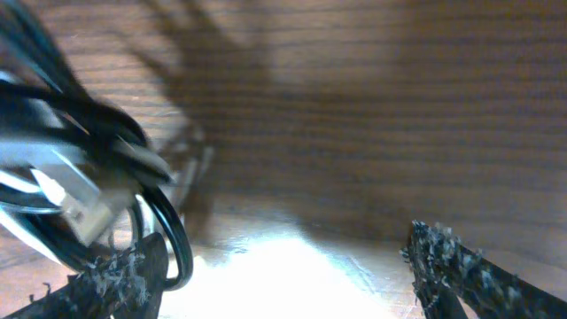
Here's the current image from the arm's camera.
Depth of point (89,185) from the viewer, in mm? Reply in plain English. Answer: Close to 90 millimetres.
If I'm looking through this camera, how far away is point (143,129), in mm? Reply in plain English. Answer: Somewhere near 103 millimetres.
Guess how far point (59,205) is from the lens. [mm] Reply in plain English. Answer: About 97 millimetres.
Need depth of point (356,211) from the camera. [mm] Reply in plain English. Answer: Roughly 97 millimetres from the viewpoint.
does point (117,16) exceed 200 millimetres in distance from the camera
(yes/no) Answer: no
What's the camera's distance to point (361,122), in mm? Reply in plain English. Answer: 92 millimetres, roughly.
